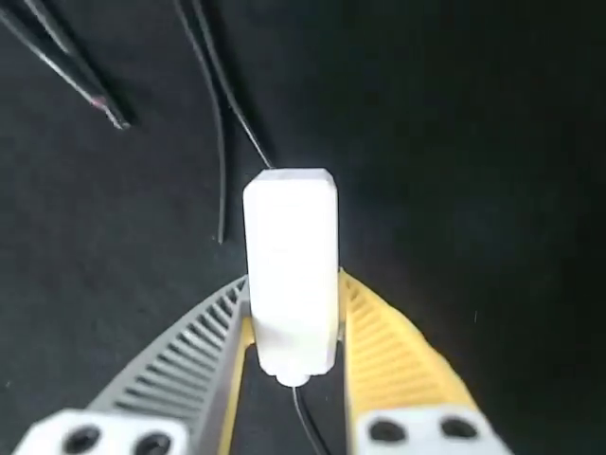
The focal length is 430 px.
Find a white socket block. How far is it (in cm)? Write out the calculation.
Location: (289, 203)
Endpoints: (249, 279), (337, 275)
Size in the image = sqrt((337 - 249)^2 + (279 - 275)^2) = 88 px
Real size: about 2.2 cm
Depth = focal length * real size / size in the image = 430 * 2.2 / 88 = 10.8 cm
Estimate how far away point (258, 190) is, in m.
0.10
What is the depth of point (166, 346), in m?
0.09
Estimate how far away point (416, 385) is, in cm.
8.5
